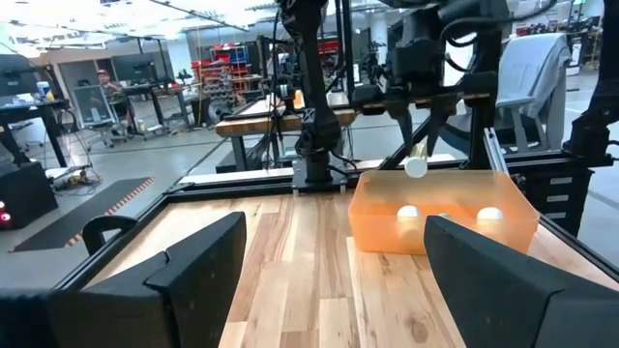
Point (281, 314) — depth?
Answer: About 38.4 centimetres
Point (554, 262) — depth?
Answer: About 41.6 centimetres
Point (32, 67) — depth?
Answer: About 344.1 centimetres
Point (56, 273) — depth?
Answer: About 205.5 centimetres
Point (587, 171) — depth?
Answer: About 67.3 centimetres
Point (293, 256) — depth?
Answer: About 49.4 centimetres
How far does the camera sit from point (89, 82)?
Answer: About 465.6 centimetres
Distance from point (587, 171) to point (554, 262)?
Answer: About 39.6 centimetres
